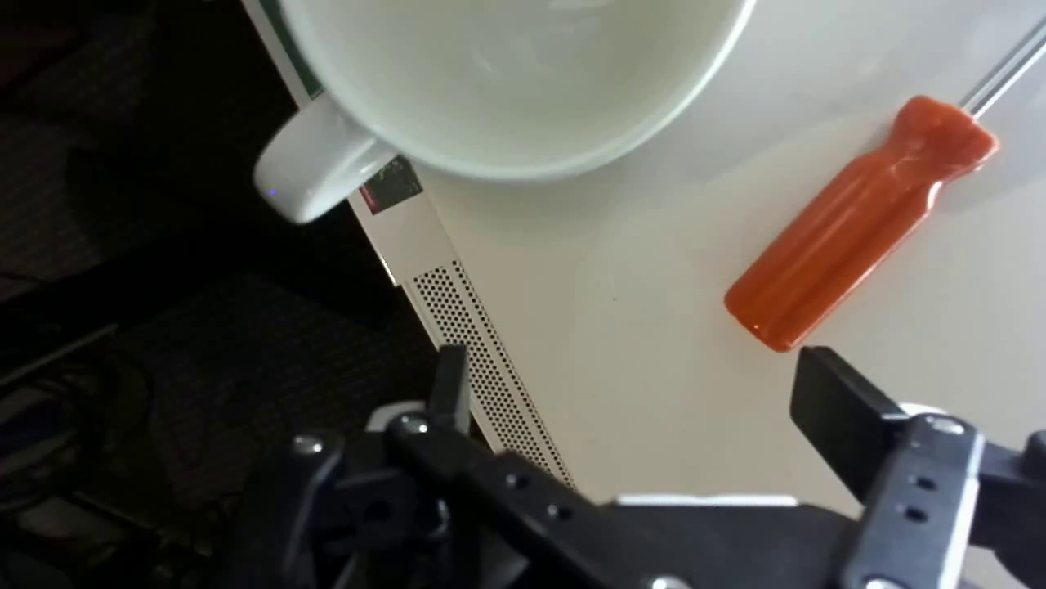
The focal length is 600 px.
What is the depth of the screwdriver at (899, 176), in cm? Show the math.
Actual size ≈ 2.4 cm
Edges: (873, 150), (931, 209)
Apparent size = √((931 - 873)² + (209 - 150)²) = 83 px
Distance from the camera = focal length · actual size / apparent size = 600 · 2.4 / 83 = 17.3 cm
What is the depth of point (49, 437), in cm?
126.1
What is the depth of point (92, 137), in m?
1.096
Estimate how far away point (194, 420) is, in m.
1.281
